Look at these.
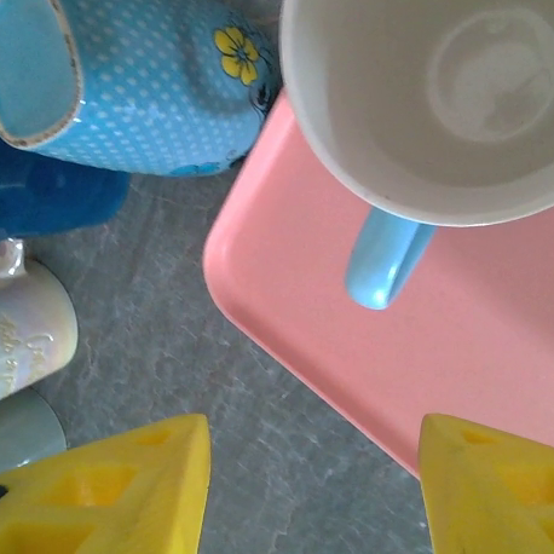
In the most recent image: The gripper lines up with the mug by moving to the right.
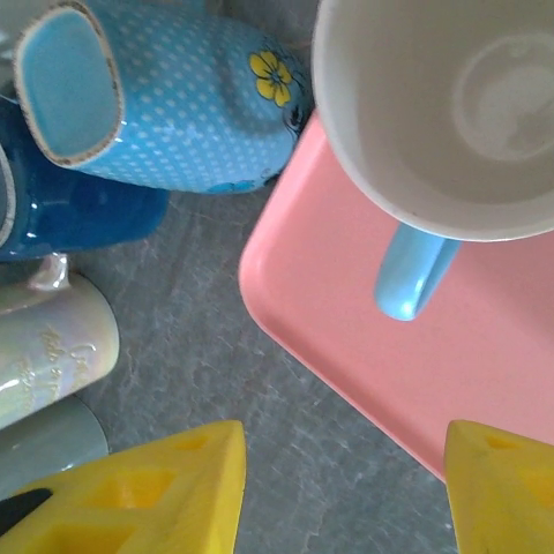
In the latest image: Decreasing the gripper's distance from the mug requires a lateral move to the right.
